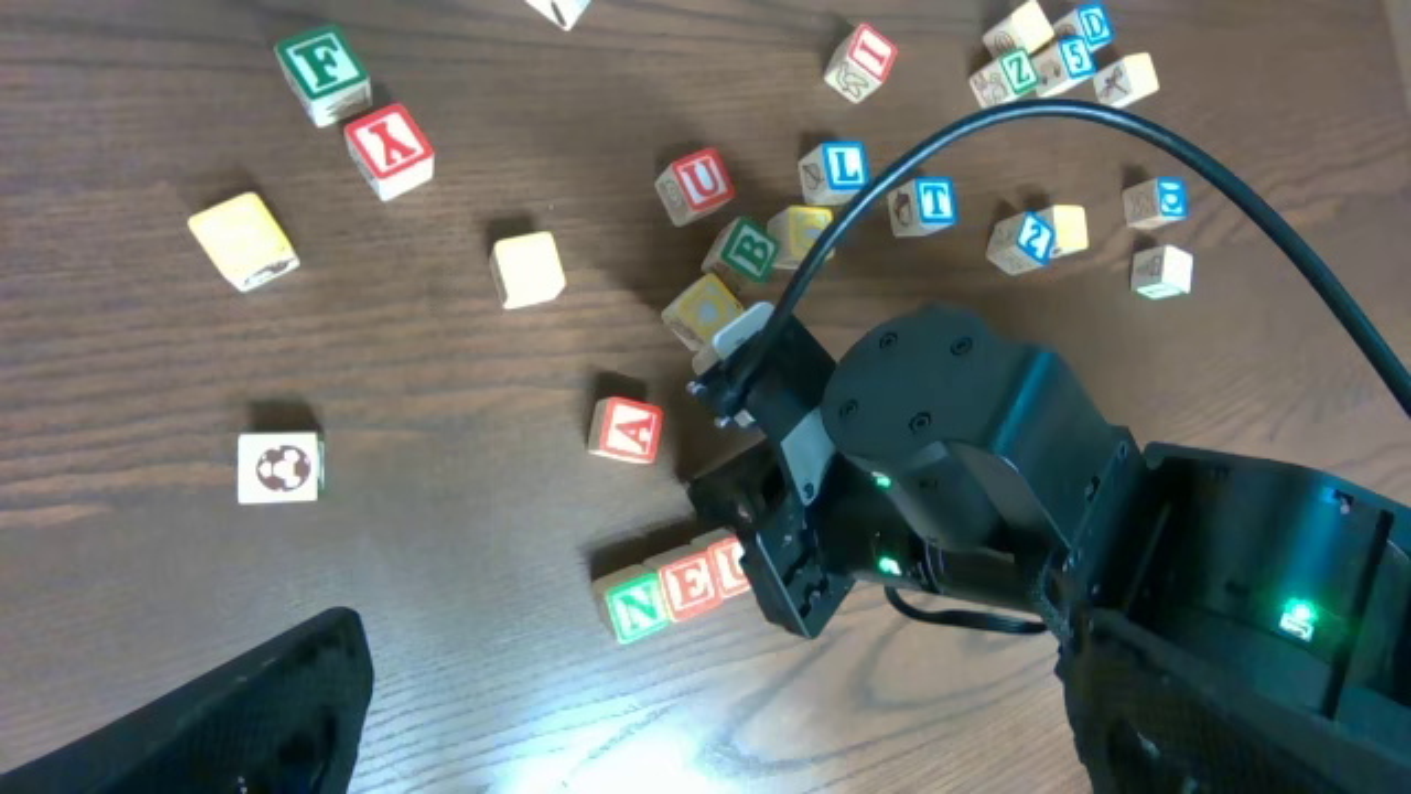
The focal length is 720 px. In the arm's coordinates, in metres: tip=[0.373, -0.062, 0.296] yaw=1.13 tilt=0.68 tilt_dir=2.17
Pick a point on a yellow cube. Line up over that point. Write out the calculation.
Yellow cube: pixel (702, 309)
Spot straight below the gripper: (484, 524)
Offset right in the picture ≈ 0.108 m
Offset up in the picture ≈ 0.118 m
Picture right, in the arm's axes = (cos(yaw), sin(yaw)) = (cos(1.13), sin(1.13)) = (0.427, 0.904)
Picture up, in the arm's axes = (-sin(yaw), cos(yaw)) = (-0.904, 0.427)
Move = offset right · picture right + offset up · picture up = 0.108 · (0.427, 0.904) + 0.118 · (-0.904, 0.427) = (-0.061, 0.148) m
Goal = tip + move = (0.373, -0.062) + (-0.061, 0.148) = (0.312, 0.086) m
Length of the move = √((-0.061)² + 0.148²) = 0.160 m
Already lined up (within 0.02 m)? 0.160 ≥ 0.02, so no
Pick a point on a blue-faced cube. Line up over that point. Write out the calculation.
Blue-faced cube: pixel (922, 208)
Spot straight below the gripper: (484, 524)
Offset right in the picture ≈ 0.257 m
Offset up in the picture ≈ 0.199 m
Picture right, in the arm's axes = (cos(yaw), sin(yaw)) = (cos(1.13), sin(1.13)) = (0.427, 0.904)
Picture up, in the arm's axes = (-sin(yaw), cos(yaw)) = (-0.904, 0.427)
Move = offset right · picture right + offset up · picture up = 0.257 · (0.427, 0.904) + 0.199 · (-0.904, 0.427) = (-0.070, 0.317) m
Goal = tip + move = (0.373, -0.062) + (-0.070, 0.317) = (0.303, 0.255) m
Length of the move = √((-0.070)² + 0.317²) = 0.325 m
Already lined up (within 0.02 m)? 0.325 ≥ 0.02, so no
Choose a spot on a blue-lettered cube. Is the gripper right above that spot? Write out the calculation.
Blue-lettered cube: pixel (834, 175)
Spot straight below the gripper: (484, 524)
Offset right in the picture ≈ 0.192 m
Offset up in the picture ≈ 0.210 m
Picture right, in the arm's axes = (cos(yaw), sin(yaw)) = (cos(1.13), sin(1.13)) = (0.427, 0.904)
Picture up, in the arm's axes = (-sin(yaw), cos(yaw)) = (-0.904, 0.427)
Move = offset right · picture right + offset up · picture up = 0.192 · (0.427, 0.904) + 0.210 · (-0.904, 0.427) = (-0.108, 0.263) m
Goal = tip + move = (0.373, -0.062) + (-0.108, 0.263) = (0.265, 0.201) m
Length of the move = √((-0.108)² + 0.263²) = 0.284 m
Lined up (within 0.02 m)? 0.284 ≥ 0.02, so no
